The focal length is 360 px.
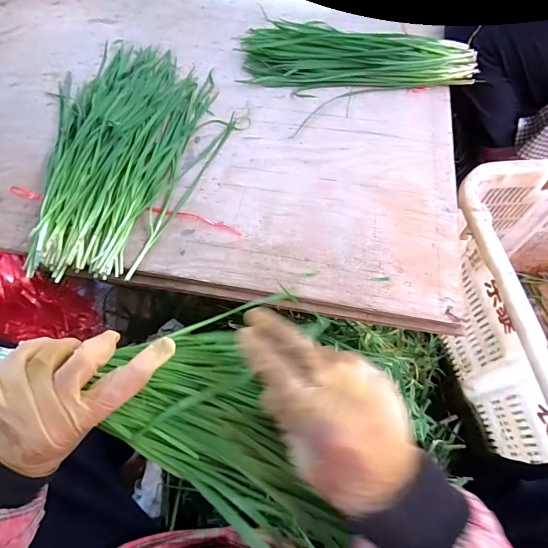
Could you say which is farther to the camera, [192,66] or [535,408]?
[192,66]

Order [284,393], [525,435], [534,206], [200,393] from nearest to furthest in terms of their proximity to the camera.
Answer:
[284,393] → [200,393] → [525,435] → [534,206]

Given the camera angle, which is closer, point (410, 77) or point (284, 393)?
point (284, 393)

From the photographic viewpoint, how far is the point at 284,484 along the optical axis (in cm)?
27.1

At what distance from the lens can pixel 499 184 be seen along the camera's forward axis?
2.110 ft

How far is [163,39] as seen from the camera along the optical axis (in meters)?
0.723

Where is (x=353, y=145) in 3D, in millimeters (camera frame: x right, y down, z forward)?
(130, -211, 594)

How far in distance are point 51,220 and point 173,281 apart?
6.86 inches

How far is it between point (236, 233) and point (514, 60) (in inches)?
25.94

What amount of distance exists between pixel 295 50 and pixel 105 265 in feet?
1.666

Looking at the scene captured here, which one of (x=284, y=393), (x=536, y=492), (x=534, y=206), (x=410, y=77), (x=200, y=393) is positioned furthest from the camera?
(x=534, y=206)

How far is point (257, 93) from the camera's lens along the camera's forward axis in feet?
2.133

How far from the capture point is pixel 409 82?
25.13 inches

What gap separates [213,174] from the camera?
0.555 m

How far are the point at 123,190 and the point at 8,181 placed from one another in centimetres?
19.6

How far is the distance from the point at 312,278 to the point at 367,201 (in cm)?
15.3

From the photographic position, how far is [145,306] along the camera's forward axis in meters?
0.864

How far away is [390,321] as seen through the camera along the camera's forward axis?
466 mm

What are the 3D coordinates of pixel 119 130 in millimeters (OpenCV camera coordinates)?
(-235, -219, 554)

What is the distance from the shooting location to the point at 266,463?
275 millimetres

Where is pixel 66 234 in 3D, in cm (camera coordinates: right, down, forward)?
(-27.0, -5.1, 47.4)

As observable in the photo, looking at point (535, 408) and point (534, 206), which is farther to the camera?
point (534, 206)

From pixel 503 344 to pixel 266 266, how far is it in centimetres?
39.2
